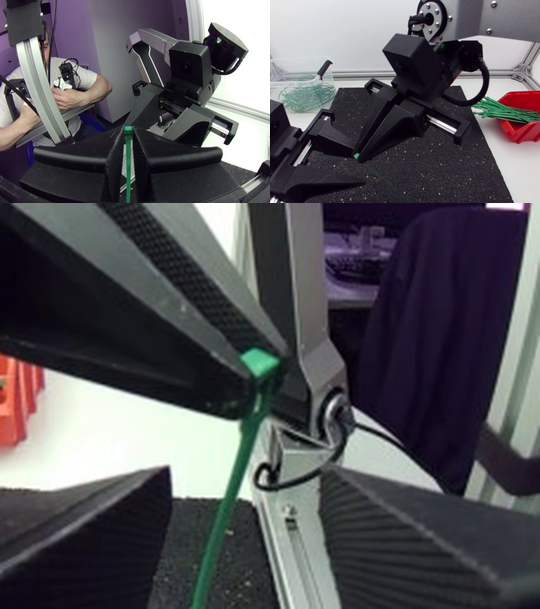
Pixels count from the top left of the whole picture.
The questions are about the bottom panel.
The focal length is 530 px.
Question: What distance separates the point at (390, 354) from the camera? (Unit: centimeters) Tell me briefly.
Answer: Seen from the camera, the point at (390, 354) lies at a depth of 107.0 cm.

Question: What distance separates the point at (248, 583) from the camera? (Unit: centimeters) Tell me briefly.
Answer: Seen from the camera, the point at (248, 583) lies at a depth of 42.9 cm.

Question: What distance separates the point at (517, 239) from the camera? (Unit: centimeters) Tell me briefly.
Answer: Seen from the camera, the point at (517, 239) lies at a depth of 99.1 cm.

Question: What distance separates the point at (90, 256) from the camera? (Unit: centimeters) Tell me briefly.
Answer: Seen from the camera, the point at (90, 256) lies at a depth of 8.9 cm.

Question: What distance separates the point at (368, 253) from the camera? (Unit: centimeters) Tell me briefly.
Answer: Seen from the camera, the point at (368, 253) lies at a depth of 180.8 cm.

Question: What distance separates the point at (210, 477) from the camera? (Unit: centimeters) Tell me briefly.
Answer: Seen from the camera, the point at (210, 477) lies at a depth of 57.8 cm.

